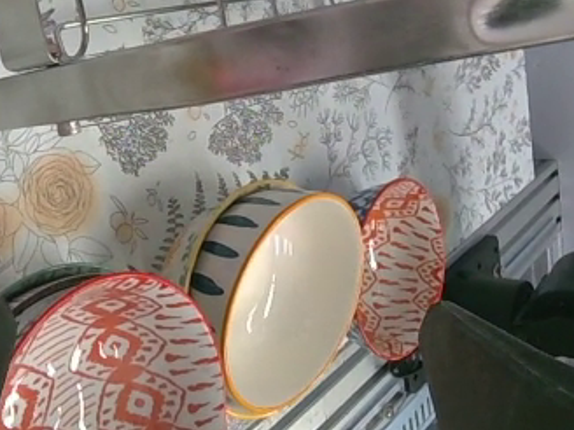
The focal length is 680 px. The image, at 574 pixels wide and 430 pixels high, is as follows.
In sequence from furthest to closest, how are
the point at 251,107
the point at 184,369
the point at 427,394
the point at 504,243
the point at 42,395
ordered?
the point at 504,243 → the point at 427,394 → the point at 251,107 → the point at 184,369 → the point at 42,395

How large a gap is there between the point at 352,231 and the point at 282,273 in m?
0.045

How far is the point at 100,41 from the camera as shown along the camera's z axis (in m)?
0.326

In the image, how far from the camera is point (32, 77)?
233 millimetres

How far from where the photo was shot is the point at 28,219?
29.8 centimetres

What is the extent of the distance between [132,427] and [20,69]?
0.507 ft

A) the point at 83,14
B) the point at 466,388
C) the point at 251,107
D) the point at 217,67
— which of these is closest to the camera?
the point at 466,388

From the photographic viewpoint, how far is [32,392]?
0.840ft

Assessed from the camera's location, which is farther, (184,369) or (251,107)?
(251,107)

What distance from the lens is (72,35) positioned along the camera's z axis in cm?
31.3

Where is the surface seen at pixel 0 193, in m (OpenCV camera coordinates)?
(-0.125, -0.010, 0.287)

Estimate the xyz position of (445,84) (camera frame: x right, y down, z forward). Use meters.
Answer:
(0.139, -0.116, 0.617)

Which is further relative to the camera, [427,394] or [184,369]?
[427,394]

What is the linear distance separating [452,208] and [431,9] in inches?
18.87

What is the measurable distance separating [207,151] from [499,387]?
294 millimetres

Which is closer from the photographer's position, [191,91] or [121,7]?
[191,91]

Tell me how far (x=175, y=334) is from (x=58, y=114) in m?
0.100

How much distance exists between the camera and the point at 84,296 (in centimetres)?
23.6

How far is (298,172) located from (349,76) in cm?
27.1

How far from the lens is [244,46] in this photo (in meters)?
0.183

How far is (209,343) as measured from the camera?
0.275 meters

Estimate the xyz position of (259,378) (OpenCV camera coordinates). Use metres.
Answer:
(-0.015, 0.084, 0.350)

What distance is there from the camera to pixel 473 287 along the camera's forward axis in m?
0.600
